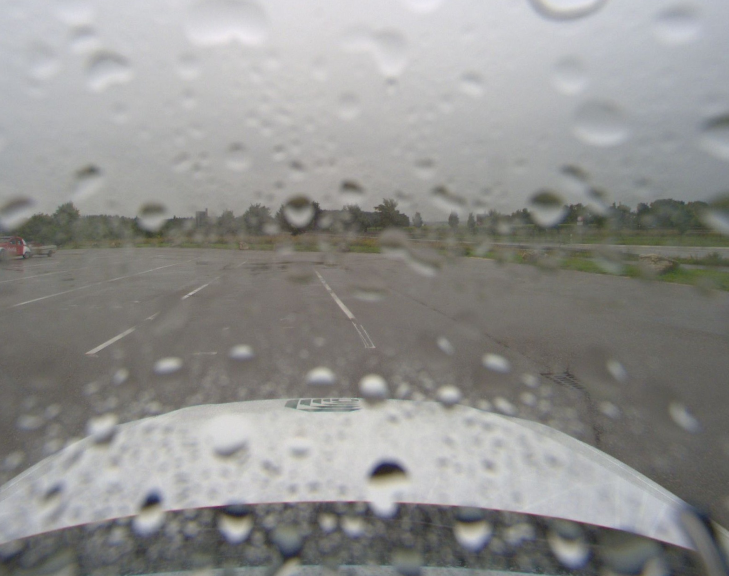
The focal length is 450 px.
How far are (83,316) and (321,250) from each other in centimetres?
2522

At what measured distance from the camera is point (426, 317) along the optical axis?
316 inches

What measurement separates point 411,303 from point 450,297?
3.93ft

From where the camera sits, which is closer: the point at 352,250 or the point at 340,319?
the point at 340,319

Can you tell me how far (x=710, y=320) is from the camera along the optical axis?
7576 millimetres

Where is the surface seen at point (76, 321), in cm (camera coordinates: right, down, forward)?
(-517, 61, 771)

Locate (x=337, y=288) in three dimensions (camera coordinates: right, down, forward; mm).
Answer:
(-786, -18, 12235)

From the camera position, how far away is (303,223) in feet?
228

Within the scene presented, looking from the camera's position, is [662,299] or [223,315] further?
[662,299]

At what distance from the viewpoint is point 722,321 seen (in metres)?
7.37

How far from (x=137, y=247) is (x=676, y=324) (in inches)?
2043

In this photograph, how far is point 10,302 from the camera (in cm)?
954

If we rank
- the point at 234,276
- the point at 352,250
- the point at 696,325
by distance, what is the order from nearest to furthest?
the point at 696,325, the point at 234,276, the point at 352,250

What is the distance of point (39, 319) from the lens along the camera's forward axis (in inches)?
309

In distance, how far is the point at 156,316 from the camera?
820 cm

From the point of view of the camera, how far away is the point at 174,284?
1329 centimetres

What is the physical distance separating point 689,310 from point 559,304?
1.92 m

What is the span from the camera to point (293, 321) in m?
7.69

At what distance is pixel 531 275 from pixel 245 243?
28.2 metres

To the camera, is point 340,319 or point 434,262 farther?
point 434,262

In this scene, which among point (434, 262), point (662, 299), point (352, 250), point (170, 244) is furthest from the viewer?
point (170, 244)

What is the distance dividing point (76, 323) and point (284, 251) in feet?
87.9

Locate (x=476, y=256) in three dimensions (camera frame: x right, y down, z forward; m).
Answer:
(5.53, -1.66, 23.68)
